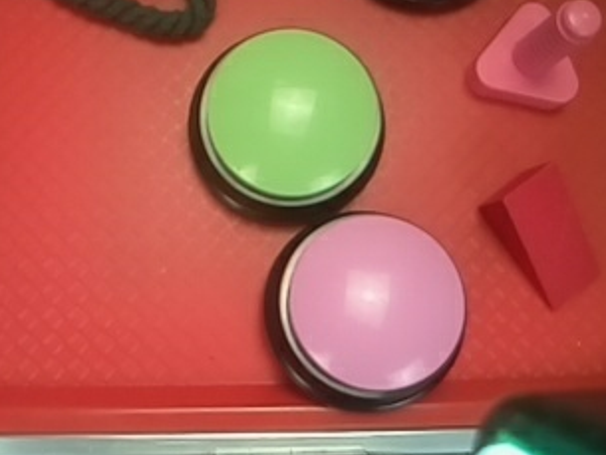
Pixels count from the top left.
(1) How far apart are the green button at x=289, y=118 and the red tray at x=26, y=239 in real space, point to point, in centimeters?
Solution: 13.0
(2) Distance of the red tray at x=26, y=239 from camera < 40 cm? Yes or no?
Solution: Yes
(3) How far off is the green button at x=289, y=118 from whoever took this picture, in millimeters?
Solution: 273
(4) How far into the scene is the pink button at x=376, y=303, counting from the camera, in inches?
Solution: 10.5
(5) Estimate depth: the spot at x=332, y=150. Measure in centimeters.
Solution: 27.4
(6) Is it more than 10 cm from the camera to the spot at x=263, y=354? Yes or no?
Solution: Yes
